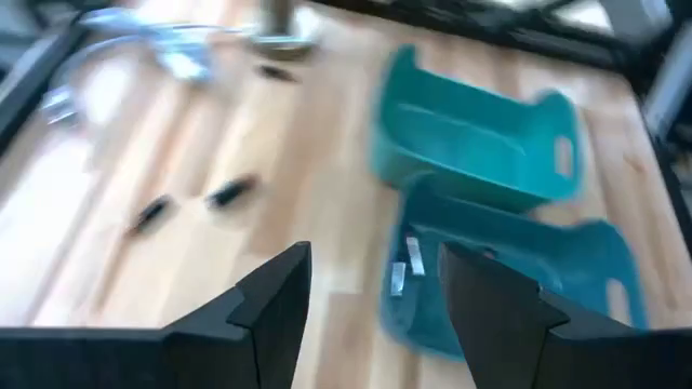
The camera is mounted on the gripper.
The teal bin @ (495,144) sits 16.5 inches from the camera.
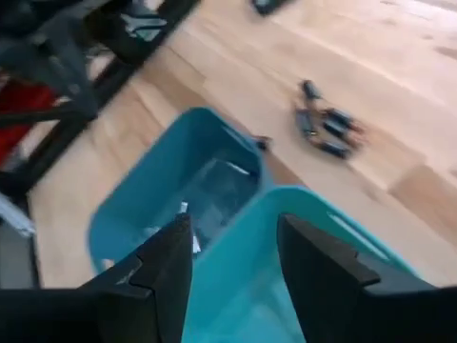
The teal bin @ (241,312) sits 11.8 inches from the camera.
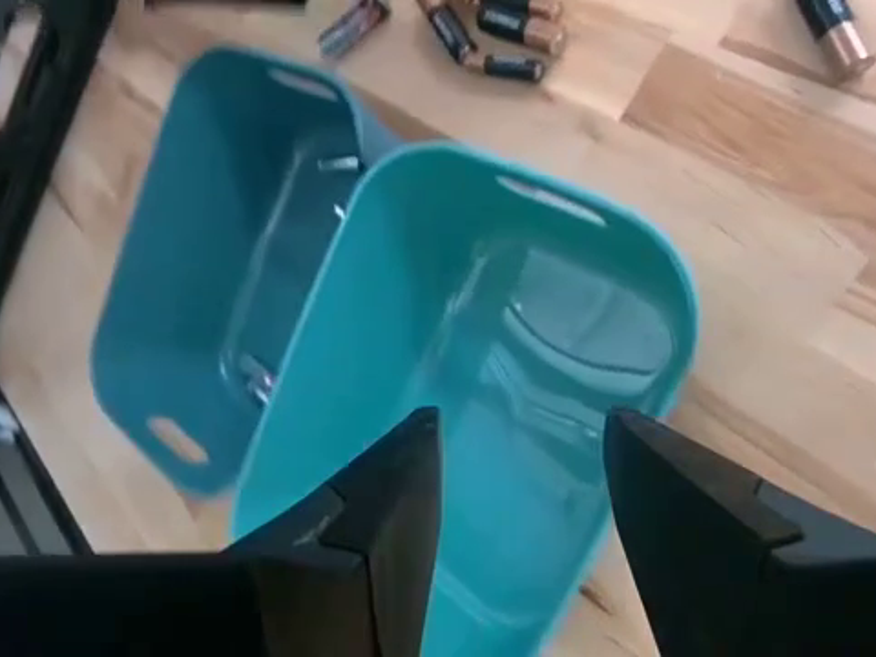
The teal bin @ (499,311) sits 11.4 inches from the camera.
